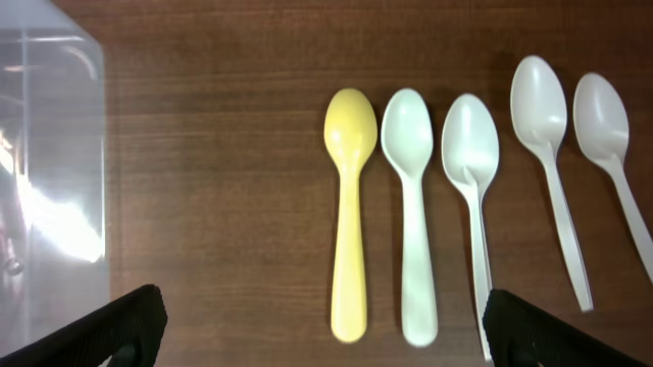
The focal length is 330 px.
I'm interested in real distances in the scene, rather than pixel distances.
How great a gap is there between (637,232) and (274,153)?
0.245m

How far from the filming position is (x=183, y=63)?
0.710ft

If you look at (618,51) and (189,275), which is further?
(618,51)

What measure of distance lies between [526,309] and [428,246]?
132 mm

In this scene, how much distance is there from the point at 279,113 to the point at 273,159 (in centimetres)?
3.0

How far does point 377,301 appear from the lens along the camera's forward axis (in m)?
0.209

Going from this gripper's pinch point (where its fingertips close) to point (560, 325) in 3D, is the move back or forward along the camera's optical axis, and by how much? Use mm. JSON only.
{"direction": "back", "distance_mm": 25}

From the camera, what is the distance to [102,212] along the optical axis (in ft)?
0.680

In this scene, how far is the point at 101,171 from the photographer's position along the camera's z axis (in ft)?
0.686

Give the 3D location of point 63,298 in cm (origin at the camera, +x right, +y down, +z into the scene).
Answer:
(-16.0, 7.2, 20.2)

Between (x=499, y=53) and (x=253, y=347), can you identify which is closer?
(x=253, y=347)

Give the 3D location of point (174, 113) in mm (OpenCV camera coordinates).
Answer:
(-96, -45, 214)

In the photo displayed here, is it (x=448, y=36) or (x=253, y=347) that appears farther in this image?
(x=448, y=36)

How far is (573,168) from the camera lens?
220mm

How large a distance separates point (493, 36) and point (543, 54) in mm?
37

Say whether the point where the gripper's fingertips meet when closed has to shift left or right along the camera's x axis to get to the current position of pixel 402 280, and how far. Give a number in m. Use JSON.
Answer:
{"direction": "right", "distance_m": 0.050}

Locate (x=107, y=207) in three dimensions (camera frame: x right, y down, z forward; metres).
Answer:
(-0.136, 0.016, 0.208)

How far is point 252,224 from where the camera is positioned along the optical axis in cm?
21.0

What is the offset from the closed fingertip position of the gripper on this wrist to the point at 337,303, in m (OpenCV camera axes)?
(0.009, 0.039, 0.107)

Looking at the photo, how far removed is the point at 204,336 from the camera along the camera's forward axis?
0.668ft

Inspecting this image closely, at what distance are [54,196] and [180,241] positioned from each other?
0.084 m

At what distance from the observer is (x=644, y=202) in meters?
0.220

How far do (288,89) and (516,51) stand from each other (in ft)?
0.521

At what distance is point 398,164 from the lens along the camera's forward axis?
20.7 centimetres

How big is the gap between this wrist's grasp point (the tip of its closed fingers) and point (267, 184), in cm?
12.7
